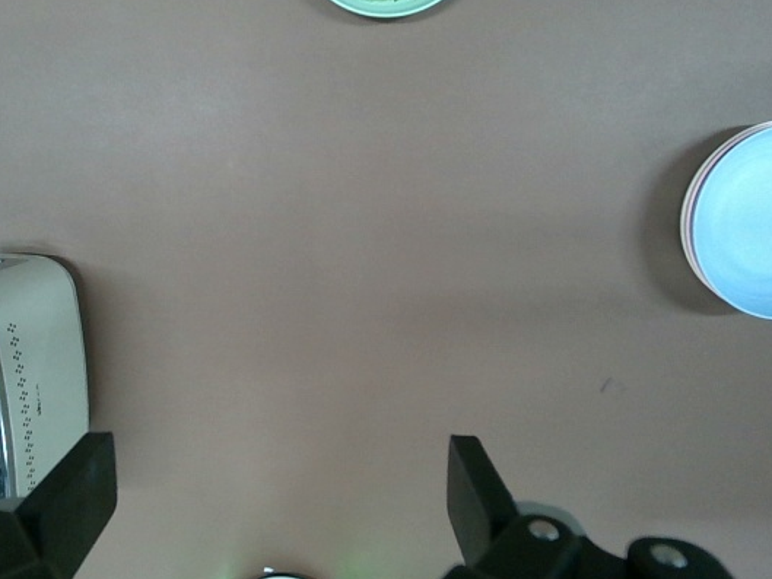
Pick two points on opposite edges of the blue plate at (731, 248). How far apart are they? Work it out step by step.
Physical size ~ 16.4 cm
Edges: (732, 143), (732, 305)
Size in the image = 305 - 143 = 162 px
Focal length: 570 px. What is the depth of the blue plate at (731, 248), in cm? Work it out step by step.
Depth = focal length * physical size / size in the image = 570 * 16.4 / 162 = 57.7 cm
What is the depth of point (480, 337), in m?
0.638
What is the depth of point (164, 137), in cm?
61.5
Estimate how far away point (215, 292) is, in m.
0.642
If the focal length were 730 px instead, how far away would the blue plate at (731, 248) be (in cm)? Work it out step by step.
Depth = focal length * physical size / size in the image = 730 * 16.4 / 162 = 73.9 cm
